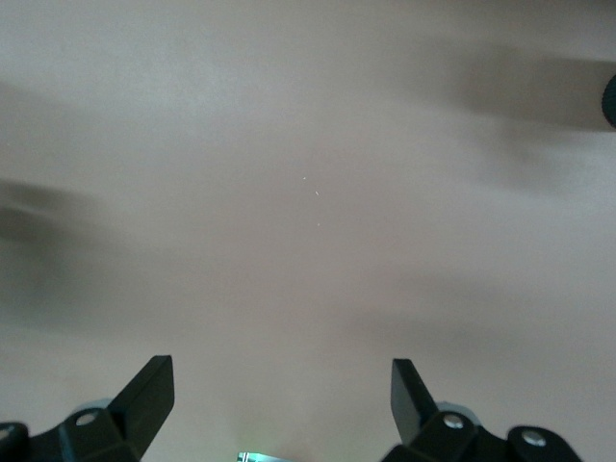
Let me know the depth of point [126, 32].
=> 55.0 cm
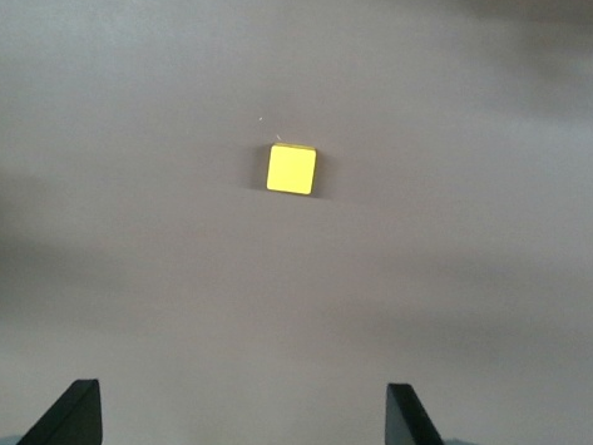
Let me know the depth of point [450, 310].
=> 62.5 cm
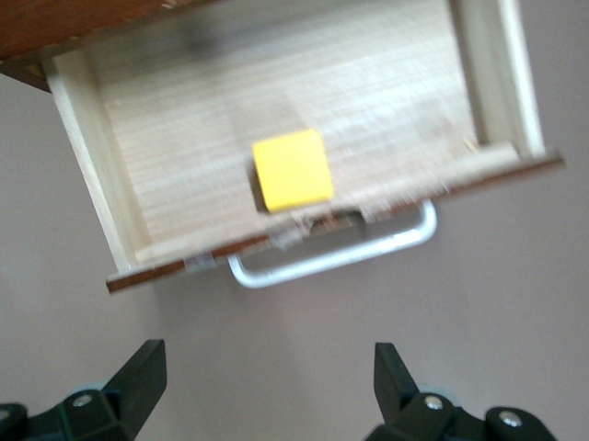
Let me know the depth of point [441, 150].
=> 30.7 cm
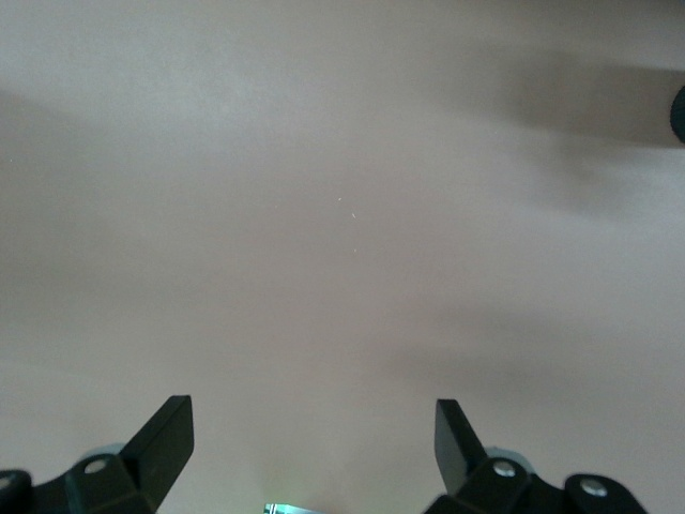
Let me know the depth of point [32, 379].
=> 65.7 cm
